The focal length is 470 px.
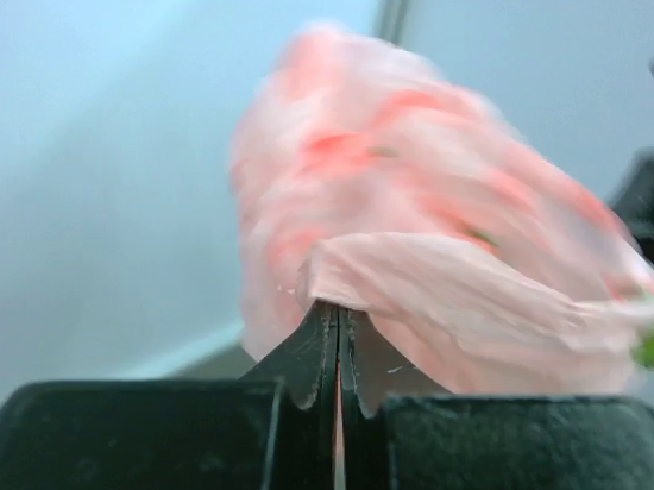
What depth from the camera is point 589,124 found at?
2.223 ft

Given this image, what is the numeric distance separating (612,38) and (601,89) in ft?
0.225

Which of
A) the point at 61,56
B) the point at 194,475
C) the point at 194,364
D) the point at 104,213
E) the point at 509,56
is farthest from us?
the point at 194,364

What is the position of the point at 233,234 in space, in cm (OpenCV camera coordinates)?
(-15.8, -1.7, 79.2)

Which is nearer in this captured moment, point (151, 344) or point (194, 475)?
point (194, 475)

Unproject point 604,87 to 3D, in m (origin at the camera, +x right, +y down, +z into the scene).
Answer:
(0.400, -0.227, 0.653)

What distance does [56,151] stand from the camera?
20.85 inches

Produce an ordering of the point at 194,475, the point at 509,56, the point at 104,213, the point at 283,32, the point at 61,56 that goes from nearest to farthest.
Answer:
the point at 194,475 < the point at 61,56 < the point at 104,213 < the point at 283,32 < the point at 509,56

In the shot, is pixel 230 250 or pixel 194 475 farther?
pixel 230 250

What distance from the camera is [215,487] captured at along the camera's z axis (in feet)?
0.100

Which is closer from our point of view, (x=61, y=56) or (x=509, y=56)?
(x=61, y=56)

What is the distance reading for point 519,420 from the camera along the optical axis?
0.108ft

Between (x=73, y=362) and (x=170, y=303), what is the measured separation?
0.527 ft

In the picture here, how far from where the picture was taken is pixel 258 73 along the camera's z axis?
0.670 m

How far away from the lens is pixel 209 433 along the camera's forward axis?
0.107 ft

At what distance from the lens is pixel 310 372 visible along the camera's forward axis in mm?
85

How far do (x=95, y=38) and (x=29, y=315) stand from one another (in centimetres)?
35.6

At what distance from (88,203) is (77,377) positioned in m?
0.289

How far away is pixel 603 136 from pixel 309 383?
2.423 ft

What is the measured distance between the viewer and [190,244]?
0.735 meters

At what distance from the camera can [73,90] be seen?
0.512 meters

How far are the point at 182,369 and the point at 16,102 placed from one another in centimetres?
51.6

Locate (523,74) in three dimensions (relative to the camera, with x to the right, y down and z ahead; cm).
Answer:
(31.8, -27.6, 73.7)
